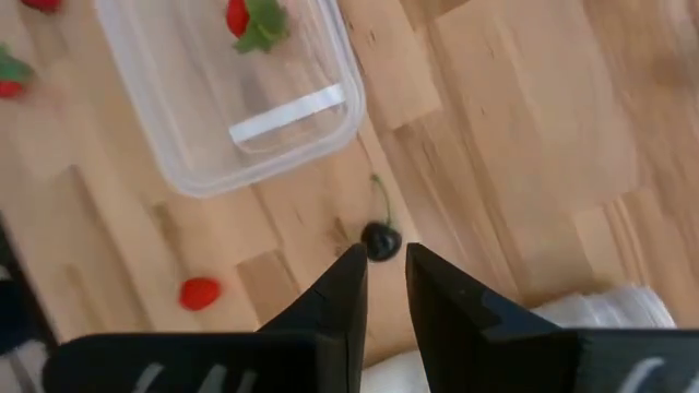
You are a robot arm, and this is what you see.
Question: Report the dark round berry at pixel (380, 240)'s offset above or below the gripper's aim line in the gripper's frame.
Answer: down 4.8 cm

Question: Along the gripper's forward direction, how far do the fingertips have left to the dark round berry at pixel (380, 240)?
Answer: 10.5 cm

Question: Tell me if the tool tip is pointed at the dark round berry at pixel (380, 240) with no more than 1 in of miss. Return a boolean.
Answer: false

